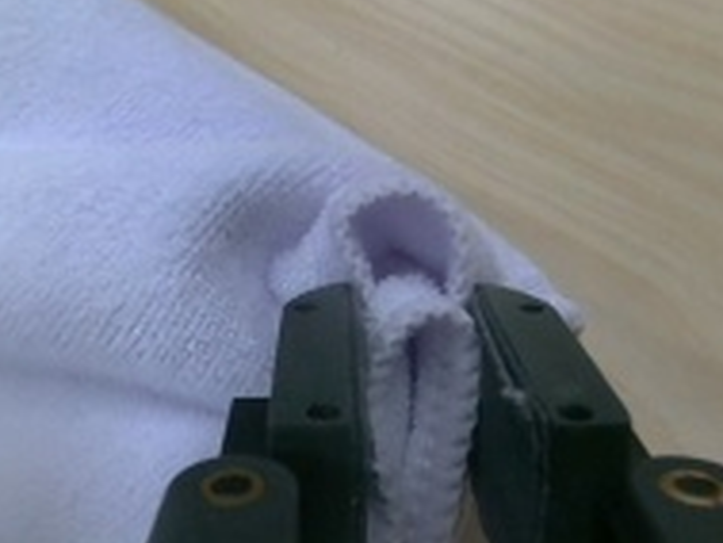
Between the spot at pixel (529, 89) and the spot at pixel (89, 258), which is nearer the lens?
1) the spot at pixel (89, 258)
2) the spot at pixel (529, 89)
=> 1
Between the spot at pixel (17, 529) and the spot at pixel (460, 24), which is nearer the lens?
1) the spot at pixel (460, 24)
2) the spot at pixel (17, 529)
=> 2
Between the spot at pixel (644, 323) and the spot at pixel (598, 105), which is nearer the lens?
1) the spot at pixel (644, 323)
2) the spot at pixel (598, 105)
=> 1
the camera and the spot at pixel (671, 21) more than 30 cm apart?
1) No
2) Yes
=> 1
Work out how far the spot at pixel (671, 21) is from the spot at pixel (598, 105).
1) 1.6 cm
2) 2.6 cm
=> 2
